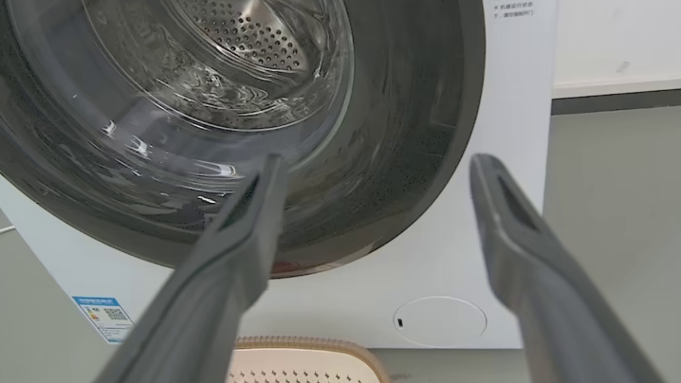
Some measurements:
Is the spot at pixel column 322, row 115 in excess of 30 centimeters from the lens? Yes.
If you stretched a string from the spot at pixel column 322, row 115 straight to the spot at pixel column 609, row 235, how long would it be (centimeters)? 55.8
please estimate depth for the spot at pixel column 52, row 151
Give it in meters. 0.477
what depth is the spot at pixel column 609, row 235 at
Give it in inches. 29.0
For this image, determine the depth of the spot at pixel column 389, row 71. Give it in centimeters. 35.6
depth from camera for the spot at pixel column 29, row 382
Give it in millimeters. 780
